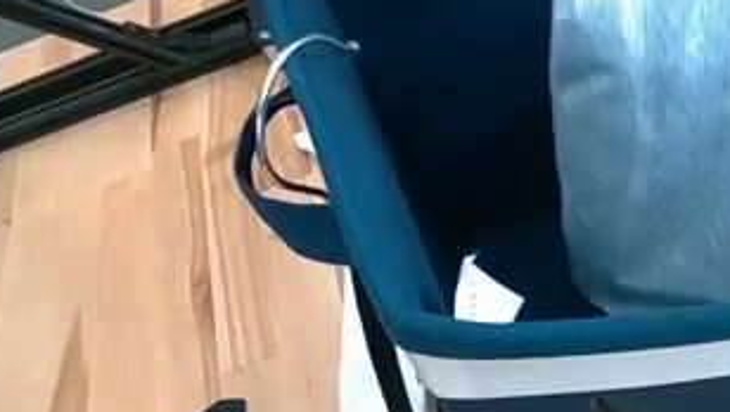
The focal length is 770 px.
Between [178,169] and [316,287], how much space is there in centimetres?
20.3

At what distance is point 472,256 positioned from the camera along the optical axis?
472 mm

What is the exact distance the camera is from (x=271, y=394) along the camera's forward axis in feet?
1.527

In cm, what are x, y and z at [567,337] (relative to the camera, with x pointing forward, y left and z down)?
(14.8, -4.0, 2.6)

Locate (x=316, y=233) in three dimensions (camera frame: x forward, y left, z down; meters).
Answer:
(0.252, 0.016, 0.009)

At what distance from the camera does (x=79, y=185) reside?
0.678 meters

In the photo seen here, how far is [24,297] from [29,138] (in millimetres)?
217

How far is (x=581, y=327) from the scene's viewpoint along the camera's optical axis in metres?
0.149

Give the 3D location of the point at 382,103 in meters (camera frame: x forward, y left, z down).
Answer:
(0.416, -0.009, -0.054)

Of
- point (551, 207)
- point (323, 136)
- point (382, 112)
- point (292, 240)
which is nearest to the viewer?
point (323, 136)

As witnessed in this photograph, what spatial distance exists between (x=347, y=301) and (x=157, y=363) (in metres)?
0.137

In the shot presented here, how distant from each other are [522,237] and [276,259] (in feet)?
0.578

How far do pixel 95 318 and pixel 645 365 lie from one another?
0.475 meters

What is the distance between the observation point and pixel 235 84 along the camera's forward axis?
0.716 meters

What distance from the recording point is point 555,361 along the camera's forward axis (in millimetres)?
155

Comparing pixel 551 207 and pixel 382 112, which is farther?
pixel 551 207

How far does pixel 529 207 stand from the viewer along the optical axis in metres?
0.480

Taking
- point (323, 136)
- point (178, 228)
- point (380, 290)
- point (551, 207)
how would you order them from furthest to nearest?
point (178, 228), point (551, 207), point (323, 136), point (380, 290)

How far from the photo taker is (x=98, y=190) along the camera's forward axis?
26.24 inches

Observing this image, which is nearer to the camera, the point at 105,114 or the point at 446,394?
the point at 446,394

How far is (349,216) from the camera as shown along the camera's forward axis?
0.174 m

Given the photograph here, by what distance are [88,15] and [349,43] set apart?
0.423 m
